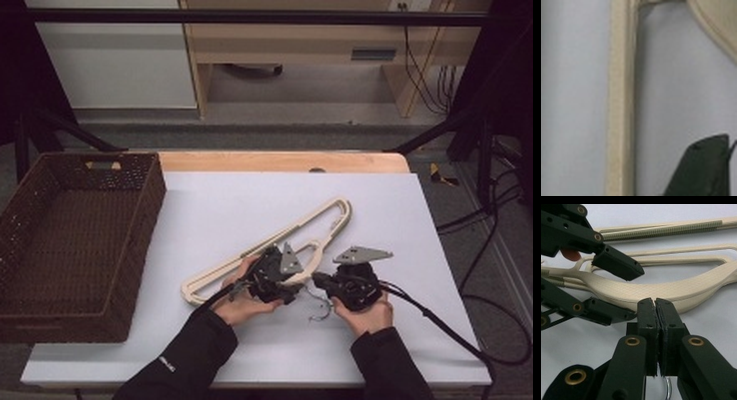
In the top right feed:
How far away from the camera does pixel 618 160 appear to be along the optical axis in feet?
0.47

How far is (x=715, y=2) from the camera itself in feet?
0.53

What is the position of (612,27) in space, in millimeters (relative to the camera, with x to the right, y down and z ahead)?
(-8, -25, 169)

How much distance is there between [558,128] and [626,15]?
0.154ft

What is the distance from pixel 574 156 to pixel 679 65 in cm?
4.7

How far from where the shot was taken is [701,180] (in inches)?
3.18

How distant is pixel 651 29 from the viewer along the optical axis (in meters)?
0.17

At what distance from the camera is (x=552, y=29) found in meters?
0.19

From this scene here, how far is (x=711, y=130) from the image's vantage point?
0.14m

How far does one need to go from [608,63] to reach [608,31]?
18 mm

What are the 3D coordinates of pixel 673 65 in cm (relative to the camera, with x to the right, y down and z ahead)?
(1.2, -1.1, 15.8)

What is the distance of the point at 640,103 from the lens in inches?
6.13

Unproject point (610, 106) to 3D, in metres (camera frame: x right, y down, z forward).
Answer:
(-0.009, 0.003, 0.157)

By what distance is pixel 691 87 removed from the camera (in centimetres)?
15.1

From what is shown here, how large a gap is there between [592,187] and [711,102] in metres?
0.05

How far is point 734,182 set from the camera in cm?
12.8
